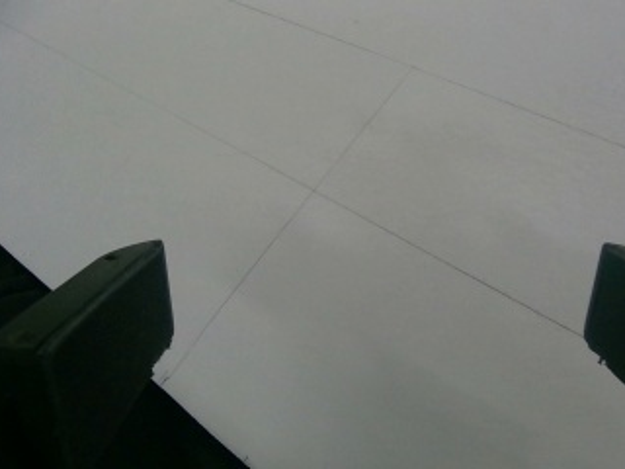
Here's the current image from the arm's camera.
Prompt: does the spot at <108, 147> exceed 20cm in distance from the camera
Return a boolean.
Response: true

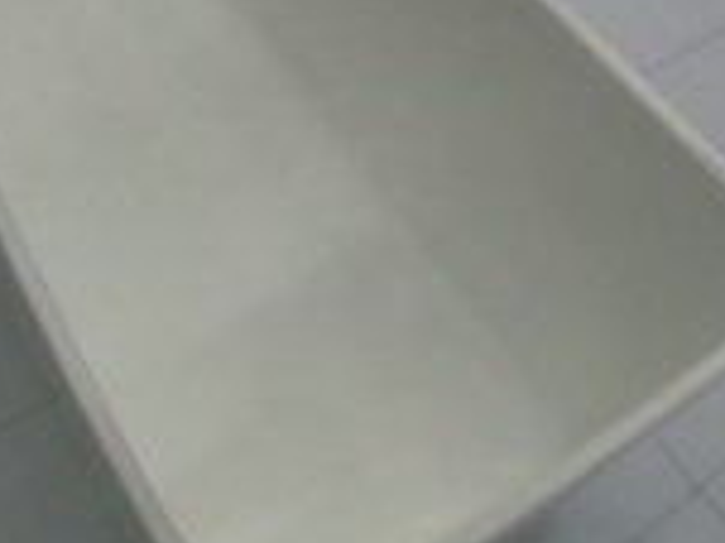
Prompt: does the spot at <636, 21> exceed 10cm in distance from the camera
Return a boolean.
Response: true

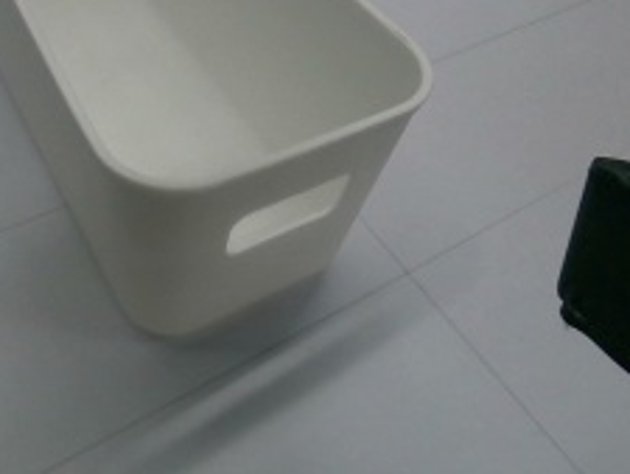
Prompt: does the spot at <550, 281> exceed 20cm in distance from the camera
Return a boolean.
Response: true

